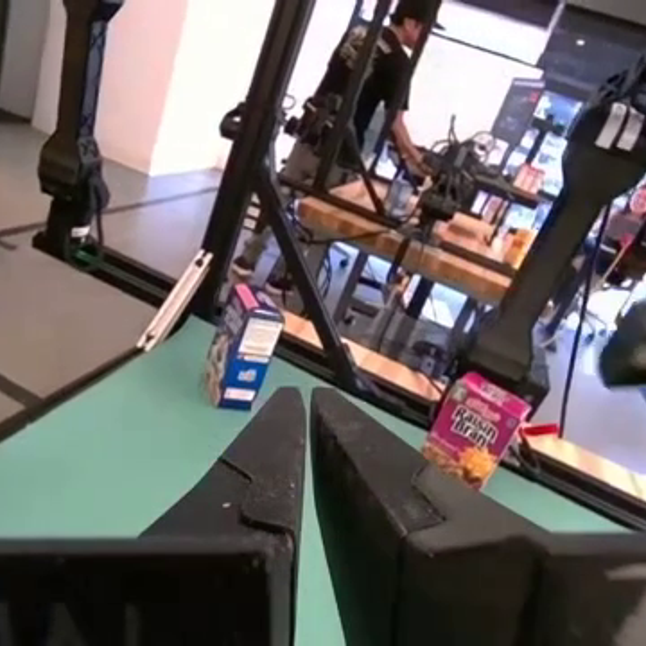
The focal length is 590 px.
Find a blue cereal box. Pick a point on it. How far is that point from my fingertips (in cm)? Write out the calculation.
Where the fingertips would meet: at (319, 419), depth ≈ 10.9 cm
Blue cereal box: at (252, 323), depth ≈ 59.6 cm
Forward = object depth − fingertip depth = 59.6 − 10.9 = 48.7 cm
Right of the fingertips ≈ -2.1 cm
Down from the fingertips ≈ -1.4 cm
Distance = √(forward² + right² + down²) = √(48.7² + (-2.1)² + (-1.4)²) = 48.8 cm
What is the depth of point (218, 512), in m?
0.063
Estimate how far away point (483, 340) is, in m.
0.651
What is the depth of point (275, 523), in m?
0.060
